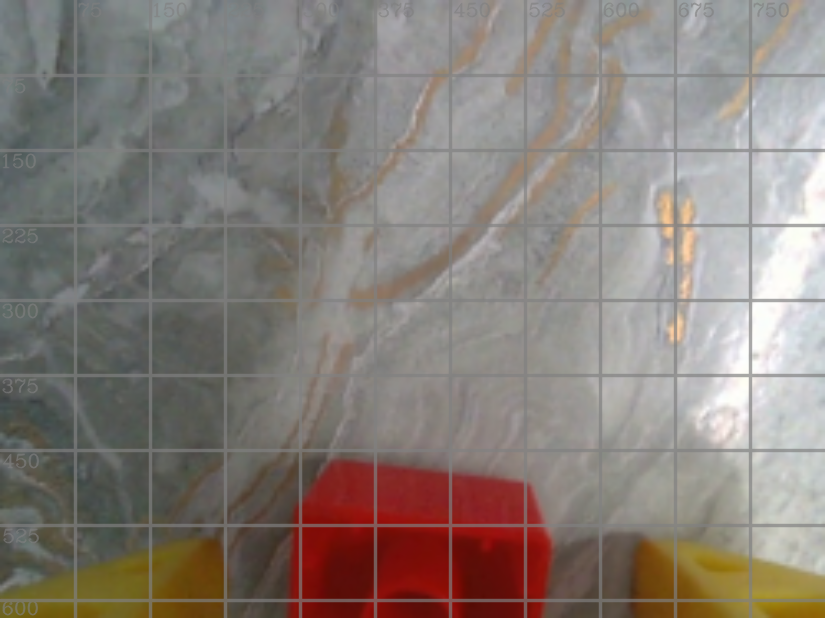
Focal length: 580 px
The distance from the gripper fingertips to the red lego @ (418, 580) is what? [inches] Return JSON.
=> {"value_in": 0.9}
